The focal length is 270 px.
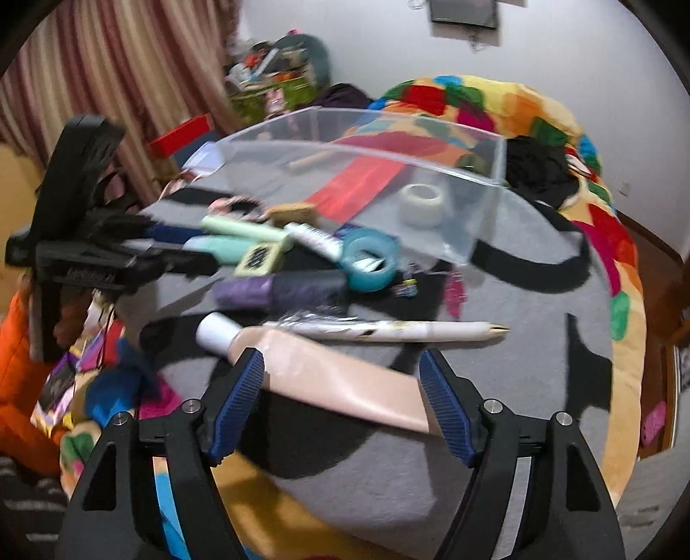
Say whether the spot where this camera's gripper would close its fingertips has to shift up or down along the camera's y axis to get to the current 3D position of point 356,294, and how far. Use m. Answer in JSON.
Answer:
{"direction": "up", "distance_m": 0.031}

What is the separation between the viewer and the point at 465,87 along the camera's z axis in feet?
2.019

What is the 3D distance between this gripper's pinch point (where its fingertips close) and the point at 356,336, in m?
0.017

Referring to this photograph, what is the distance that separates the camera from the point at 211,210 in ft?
0.816

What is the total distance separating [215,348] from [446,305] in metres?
0.142

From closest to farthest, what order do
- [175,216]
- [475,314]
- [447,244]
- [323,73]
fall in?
[475,314], [447,244], [175,216], [323,73]

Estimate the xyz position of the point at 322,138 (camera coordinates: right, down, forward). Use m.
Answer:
(-0.024, -0.211, 0.338)

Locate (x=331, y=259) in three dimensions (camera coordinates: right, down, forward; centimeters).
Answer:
(-0.5, -1.8, 18.6)

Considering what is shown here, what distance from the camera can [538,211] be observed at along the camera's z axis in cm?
21.3

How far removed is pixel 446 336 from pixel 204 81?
6.767ft

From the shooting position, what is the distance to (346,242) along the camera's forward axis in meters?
0.166

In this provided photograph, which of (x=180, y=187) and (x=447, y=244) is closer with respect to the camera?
(x=447, y=244)

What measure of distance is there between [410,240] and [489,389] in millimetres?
121

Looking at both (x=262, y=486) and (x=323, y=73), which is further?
(x=323, y=73)

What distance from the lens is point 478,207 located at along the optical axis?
14.5 centimetres

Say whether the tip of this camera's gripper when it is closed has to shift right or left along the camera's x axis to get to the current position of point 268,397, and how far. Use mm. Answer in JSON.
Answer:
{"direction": "left", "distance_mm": 38}

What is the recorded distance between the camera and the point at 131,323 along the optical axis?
6.69 inches

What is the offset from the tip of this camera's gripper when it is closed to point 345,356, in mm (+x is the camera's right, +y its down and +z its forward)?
(2, -1, 2)

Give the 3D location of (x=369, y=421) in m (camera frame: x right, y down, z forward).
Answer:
(0.014, 0.065, 0.115)

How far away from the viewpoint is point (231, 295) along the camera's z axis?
155 mm

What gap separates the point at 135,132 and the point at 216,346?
1.888 m

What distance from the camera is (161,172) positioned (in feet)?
3.231

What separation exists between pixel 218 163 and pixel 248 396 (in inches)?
37.24

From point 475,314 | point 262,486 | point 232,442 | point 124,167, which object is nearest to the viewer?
point 232,442

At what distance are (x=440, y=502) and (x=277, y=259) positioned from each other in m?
0.177

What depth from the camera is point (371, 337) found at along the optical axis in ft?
0.457

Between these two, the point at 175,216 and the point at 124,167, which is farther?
the point at 124,167
